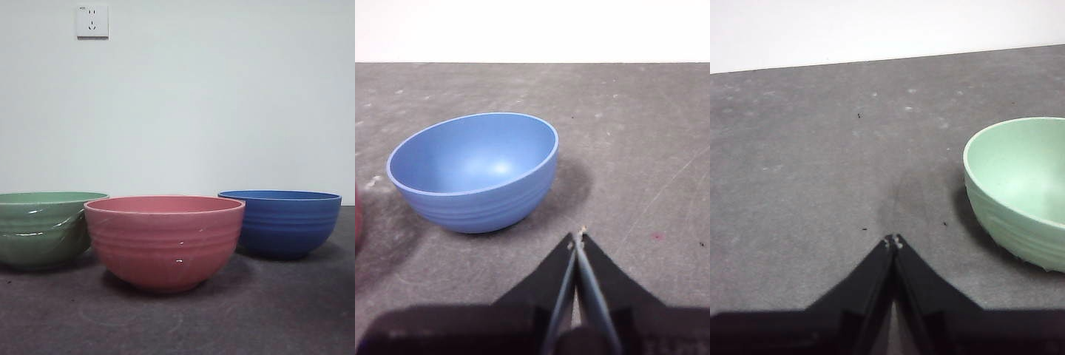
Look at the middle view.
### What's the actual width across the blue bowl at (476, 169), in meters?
About 0.126 meters, judging by the image.

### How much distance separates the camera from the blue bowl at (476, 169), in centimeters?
The depth is 36.5 centimeters.

